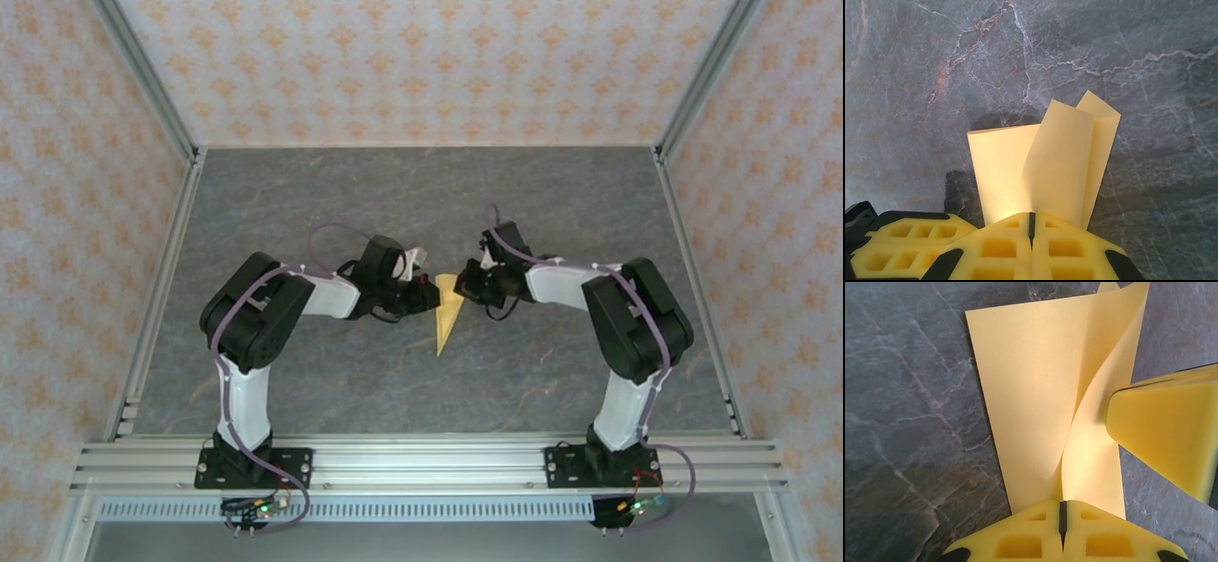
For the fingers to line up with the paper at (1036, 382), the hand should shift 8 millimetres left.
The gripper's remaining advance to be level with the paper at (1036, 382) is 12 millimetres.
